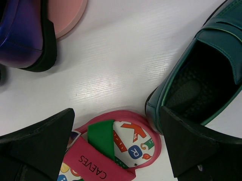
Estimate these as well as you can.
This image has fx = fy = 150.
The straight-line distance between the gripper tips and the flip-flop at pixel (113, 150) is 4.1 inches.
